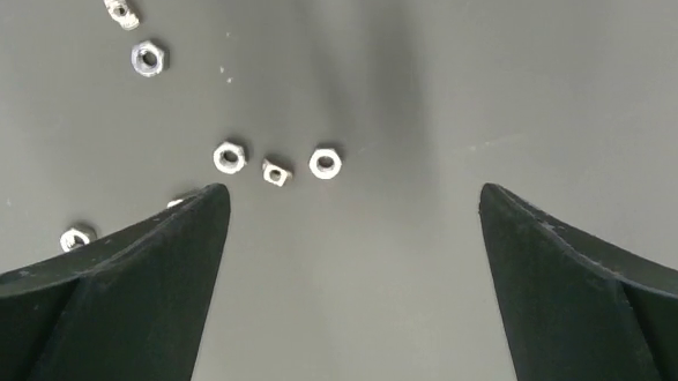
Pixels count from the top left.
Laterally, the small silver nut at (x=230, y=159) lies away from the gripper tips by 5.6 centimetres to the left.
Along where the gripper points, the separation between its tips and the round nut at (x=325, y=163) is 3.9 centimetres.
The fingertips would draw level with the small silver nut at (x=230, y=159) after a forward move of 3.9 centimetres.
